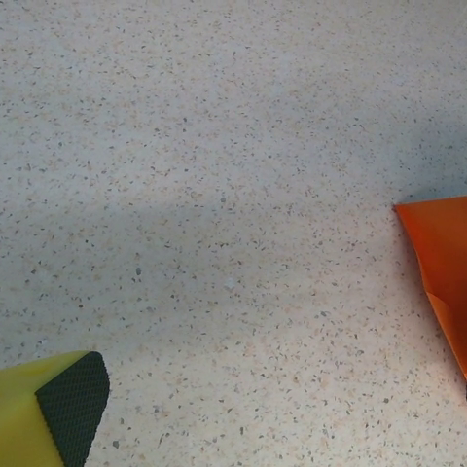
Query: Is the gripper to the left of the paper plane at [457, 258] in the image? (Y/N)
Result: Y
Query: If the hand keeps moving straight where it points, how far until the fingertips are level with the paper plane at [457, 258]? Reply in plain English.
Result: The approach depth from the fingertips to the paper plane at [457, 258] is about 21.4 cm.
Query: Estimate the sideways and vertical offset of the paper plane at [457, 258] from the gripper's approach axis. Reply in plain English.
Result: Aligning the claw with the paper plane at [457, 258] in the tool frame takes 14.6 cm to the right and 9.4 cm down.
